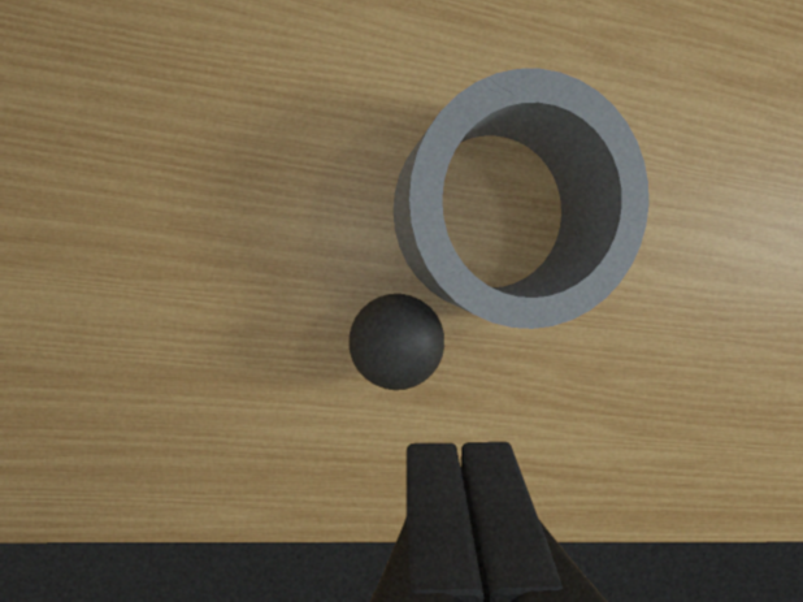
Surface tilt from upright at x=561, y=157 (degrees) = 0
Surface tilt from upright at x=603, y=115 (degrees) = 90
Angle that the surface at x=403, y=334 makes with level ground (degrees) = 19
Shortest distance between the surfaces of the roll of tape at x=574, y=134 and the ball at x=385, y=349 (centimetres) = 0.7
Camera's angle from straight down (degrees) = 11
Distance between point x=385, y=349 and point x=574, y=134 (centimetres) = 12.1
